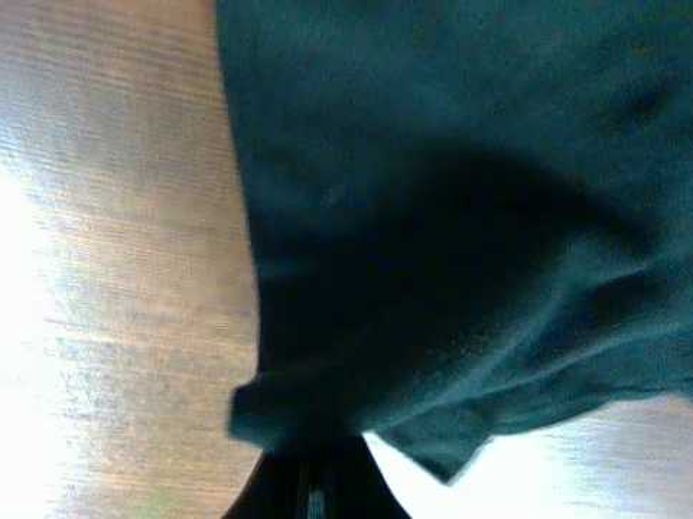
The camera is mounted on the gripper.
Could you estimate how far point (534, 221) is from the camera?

12.4 centimeters

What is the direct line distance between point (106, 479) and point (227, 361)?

7.3 centimeters

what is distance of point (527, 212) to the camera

12.4 centimeters

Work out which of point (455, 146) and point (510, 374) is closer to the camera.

point (455, 146)

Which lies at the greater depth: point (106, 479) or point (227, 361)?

point (106, 479)

